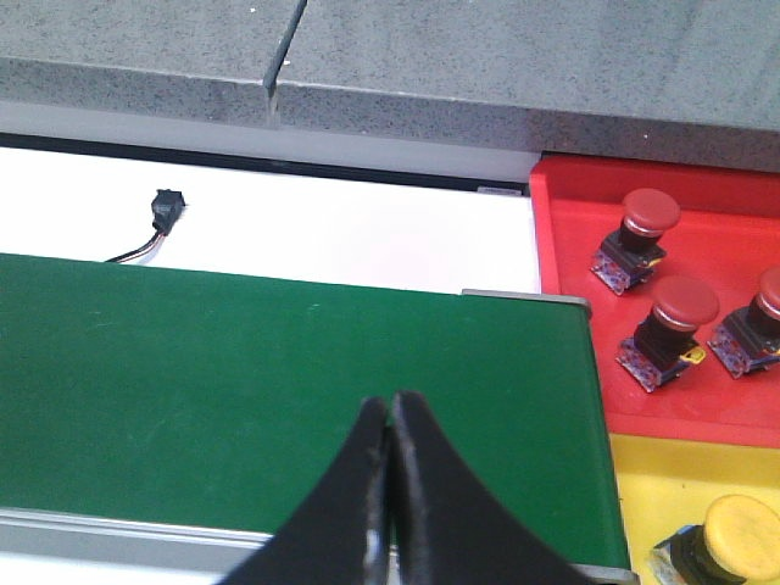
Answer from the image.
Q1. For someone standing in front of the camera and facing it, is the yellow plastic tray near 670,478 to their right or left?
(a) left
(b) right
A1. (a) left

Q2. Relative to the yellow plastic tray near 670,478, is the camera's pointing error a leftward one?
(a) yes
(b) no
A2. (a) yes

